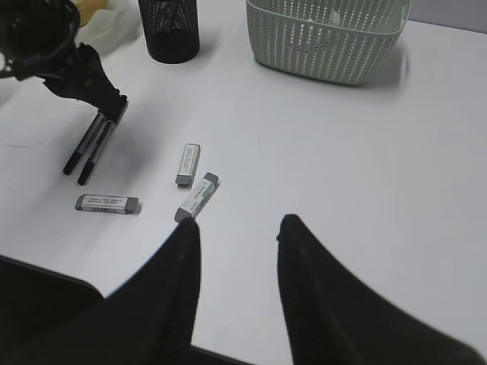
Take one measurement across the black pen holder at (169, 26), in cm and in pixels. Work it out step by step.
Real size ≈ 7.1 cm
Opposite edges: (144, 33), (197, 29)
Size in pixels = √((197 - 144)² + (33 - 29)²) = 53 px
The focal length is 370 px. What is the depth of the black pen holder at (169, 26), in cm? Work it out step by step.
Distance = focal length × real size / size in pixels = 370 × 7.1 / 53 = 49.6 cm
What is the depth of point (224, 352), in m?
0.298
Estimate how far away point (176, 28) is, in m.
0.488
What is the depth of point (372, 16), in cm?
54.0
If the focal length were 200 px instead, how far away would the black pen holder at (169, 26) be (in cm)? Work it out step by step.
Distance = focal length × real size / size in pixels = 200 × 7.1 / 53 = 26.8 cm
